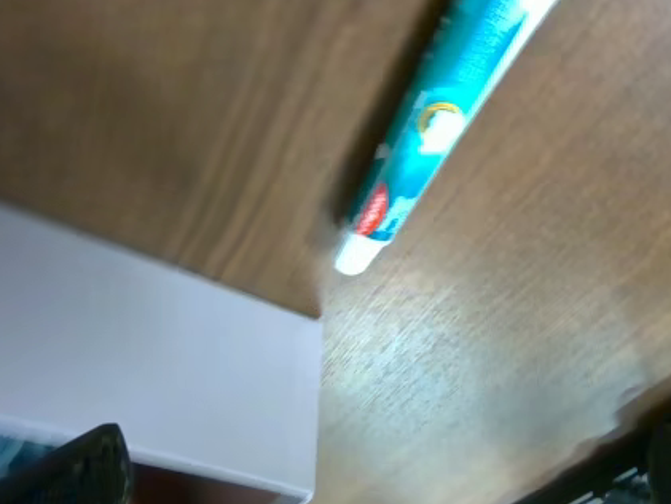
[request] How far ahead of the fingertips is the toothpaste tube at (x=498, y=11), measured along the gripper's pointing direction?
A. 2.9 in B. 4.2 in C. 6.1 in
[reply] B. 4.2 in
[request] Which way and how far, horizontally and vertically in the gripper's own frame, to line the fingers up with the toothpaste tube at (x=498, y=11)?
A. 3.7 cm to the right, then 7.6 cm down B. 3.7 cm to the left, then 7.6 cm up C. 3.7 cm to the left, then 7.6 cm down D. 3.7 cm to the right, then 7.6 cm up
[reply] D. 3.7 cm to the right, then 7.6 cm up
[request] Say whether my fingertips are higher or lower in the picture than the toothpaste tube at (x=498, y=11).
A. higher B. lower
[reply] B. lower
